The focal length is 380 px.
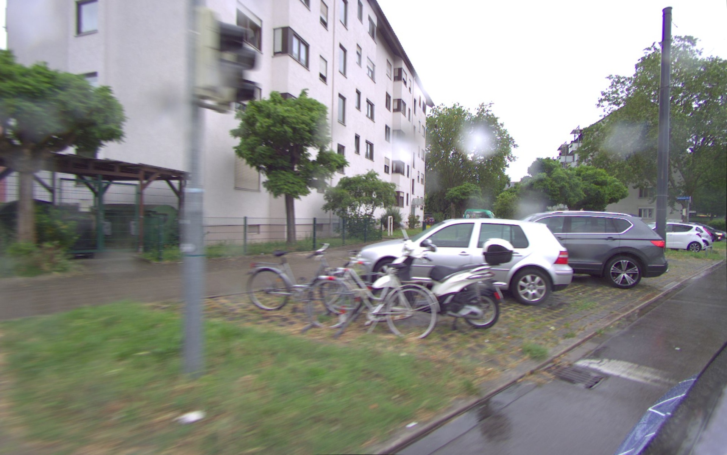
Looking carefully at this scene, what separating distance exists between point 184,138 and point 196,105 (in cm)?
1124

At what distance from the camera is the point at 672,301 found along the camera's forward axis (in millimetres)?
7144

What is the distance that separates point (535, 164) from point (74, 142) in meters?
23.9

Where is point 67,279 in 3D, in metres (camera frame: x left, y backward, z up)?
(5.38, -6.94, -1.00)

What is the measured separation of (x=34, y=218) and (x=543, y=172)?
23.5 m

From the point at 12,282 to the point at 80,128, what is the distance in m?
3.42

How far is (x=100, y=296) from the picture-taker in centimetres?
571

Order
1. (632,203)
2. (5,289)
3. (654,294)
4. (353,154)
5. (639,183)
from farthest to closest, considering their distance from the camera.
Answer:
(632,203) > (639,183) > (353,154) > (654,294) > (5,289)

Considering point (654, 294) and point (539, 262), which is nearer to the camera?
point (539, 262)

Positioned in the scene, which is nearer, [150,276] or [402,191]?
[150,276]

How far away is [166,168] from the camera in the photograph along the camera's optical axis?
1125 cm

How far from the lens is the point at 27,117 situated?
7.05m

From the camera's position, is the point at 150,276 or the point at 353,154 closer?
the point at 150,276

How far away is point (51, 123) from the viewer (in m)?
8.84

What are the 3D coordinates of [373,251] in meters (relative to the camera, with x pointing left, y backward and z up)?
(-0.28, -7.27, -0.54)

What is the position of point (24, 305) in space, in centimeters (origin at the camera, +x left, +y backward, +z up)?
(457, -514, -108)

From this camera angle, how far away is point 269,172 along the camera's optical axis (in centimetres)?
1229

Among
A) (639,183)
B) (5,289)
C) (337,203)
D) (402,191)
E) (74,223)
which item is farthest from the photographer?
(639,183)

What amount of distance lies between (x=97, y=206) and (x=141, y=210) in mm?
2250

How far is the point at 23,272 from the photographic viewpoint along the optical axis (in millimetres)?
7272

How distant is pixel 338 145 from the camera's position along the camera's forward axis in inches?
855

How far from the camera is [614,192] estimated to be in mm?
28416

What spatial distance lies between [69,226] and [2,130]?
2.20 metres
